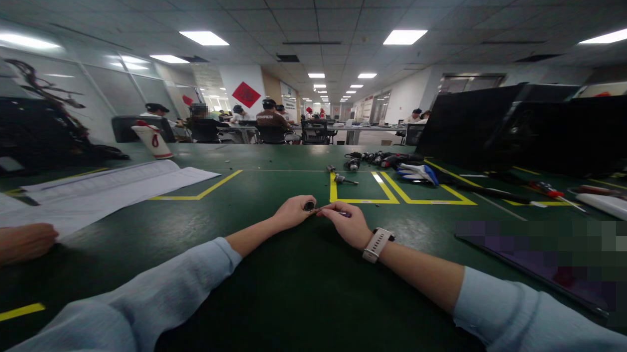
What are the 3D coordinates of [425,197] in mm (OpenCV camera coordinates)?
(338, 86, 443)

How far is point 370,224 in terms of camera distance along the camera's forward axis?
0.34m

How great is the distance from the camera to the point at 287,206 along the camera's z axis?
1.088 ft

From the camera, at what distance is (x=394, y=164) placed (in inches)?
28.01

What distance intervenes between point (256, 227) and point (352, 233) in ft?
0.55

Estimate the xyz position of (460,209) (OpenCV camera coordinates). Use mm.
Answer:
(389, 120, 384)

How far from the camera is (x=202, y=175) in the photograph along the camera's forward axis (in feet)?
2.10

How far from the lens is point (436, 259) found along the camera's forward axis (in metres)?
0.20

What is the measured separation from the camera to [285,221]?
308 millimetres

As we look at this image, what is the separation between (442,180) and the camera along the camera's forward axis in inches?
21.86

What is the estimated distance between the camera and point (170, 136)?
2299mm

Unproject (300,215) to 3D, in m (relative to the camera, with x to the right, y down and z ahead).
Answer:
(-0.026, 0.112, 0.330)

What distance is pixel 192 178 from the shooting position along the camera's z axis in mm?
619
